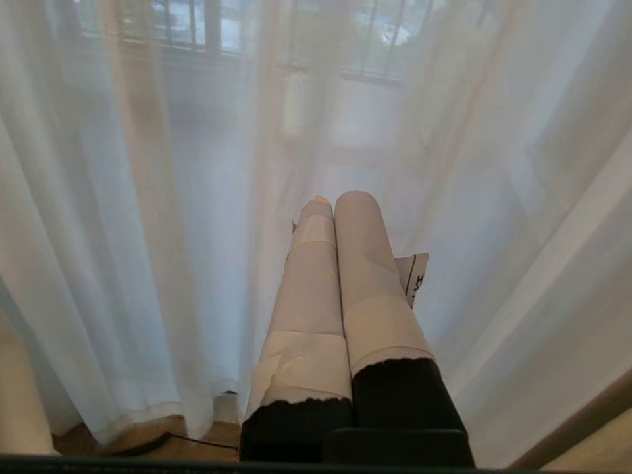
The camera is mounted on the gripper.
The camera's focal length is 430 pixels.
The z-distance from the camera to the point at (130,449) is 101.1 centimeters.
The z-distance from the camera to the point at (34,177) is 55.6 centimeters.
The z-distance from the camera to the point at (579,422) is 71.7 centimeters.
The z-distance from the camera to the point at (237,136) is 51.3 centimeters.
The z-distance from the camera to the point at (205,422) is 97.2 centimeters.
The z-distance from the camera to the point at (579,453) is 71.6 centimeters.
